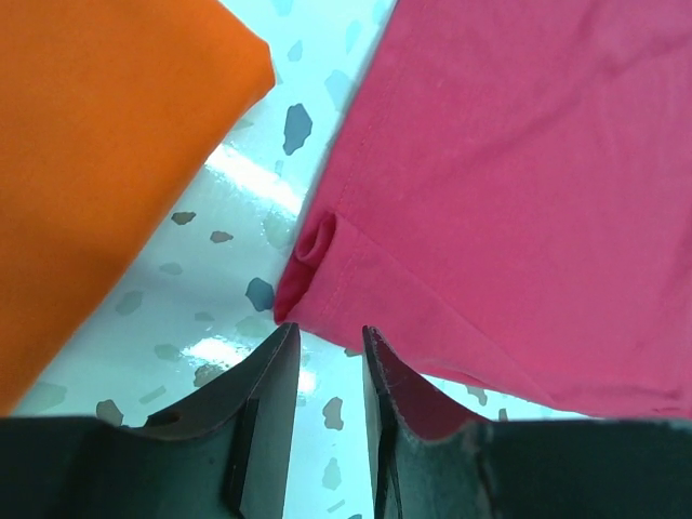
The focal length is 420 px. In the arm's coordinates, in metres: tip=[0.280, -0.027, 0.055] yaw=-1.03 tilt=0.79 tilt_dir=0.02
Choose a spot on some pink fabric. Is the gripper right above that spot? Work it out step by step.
Pink fabric: at (498, 221)
Spot straight below the gripper: (290, 302)
Error right in the image ≈ 0.128 m
Error up in the image ≈ 0.031 m
Image right, in the arm's axes = (cos(yaw), sin(yaw)) = (cos(-1.03), sin(-1.03)) = (0.515, -0.857)
Image up, in the arm's axes = (-sin(yaw), cos(yaw)) = (0.857, 0.515)
Move = error right × image right + error up × image up = 0.128 × (0.515, -0.857) + 0.031 × (0.857, 0.515) = (0.092, -0.094) m
Target = tip + move = (0.280, -0.027) + (0.092, -0.094) = (0.372, -0.121) m
Distance to move = √(0.092² + (-0.094)²) = 0.132 m
Lined up (within 0.02 m)? 0.132 ≥ 0.02, so no
